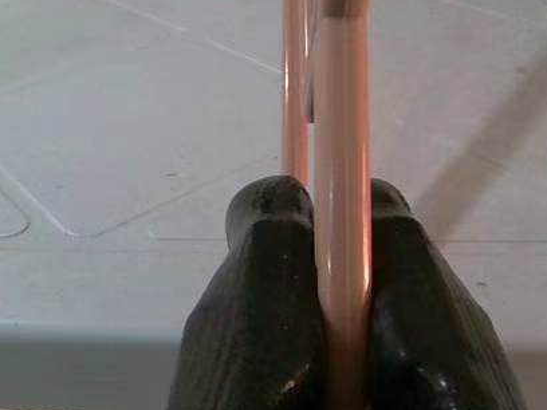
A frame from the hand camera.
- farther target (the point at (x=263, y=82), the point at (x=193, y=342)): The point at (x=263, y=82).
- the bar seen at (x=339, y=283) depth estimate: 6.5 cm.
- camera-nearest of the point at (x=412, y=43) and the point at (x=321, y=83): The point at (x=321, y=83).
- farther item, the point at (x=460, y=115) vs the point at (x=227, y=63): The point at (x=227, y=63).
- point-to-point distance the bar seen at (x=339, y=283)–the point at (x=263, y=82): 16.6 cm.
